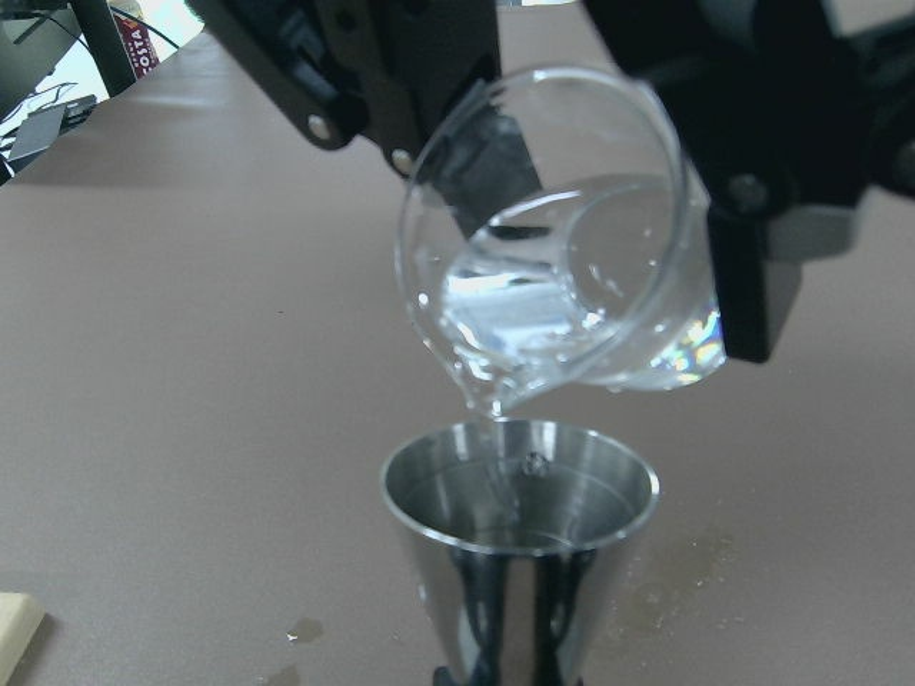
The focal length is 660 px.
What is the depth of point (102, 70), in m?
0.85
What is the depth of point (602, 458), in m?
0.12
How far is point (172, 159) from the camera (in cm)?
66.8
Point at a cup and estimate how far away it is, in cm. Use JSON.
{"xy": [522, 513], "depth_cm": 13.2}
